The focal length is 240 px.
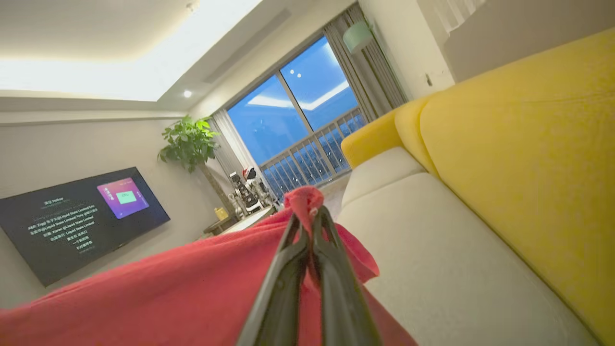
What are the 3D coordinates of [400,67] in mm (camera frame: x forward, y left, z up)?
(2341, -911, 1033)

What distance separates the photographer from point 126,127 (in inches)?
106.60

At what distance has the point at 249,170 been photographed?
10.162ft

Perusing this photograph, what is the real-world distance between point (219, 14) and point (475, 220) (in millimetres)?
2731

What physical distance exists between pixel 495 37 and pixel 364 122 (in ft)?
7.841

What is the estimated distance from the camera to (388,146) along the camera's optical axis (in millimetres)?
2270

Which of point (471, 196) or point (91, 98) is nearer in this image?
point (471, 196)

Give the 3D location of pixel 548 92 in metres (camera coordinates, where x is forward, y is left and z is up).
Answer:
(0.319, -0.333, 0.111)

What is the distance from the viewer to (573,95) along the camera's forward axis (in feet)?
0.893

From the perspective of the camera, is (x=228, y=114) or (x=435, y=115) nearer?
(x=435, y=115)

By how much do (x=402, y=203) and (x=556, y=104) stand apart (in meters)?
0.763

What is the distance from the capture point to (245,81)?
328.9cm

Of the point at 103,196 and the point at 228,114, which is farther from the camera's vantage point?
the point at 228,114

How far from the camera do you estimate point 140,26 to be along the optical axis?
203.2 centimetres

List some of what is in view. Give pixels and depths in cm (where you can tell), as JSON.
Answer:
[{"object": "grey seat", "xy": [456, 268], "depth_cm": 53.9}, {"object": "yellow backrest", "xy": [528, 143], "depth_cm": 34.0}, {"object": "red cloth", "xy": [168, 293]}]

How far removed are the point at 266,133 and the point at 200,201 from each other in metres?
1.366

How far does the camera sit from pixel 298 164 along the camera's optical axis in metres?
3.550

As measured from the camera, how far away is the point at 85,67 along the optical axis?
6.922 feet
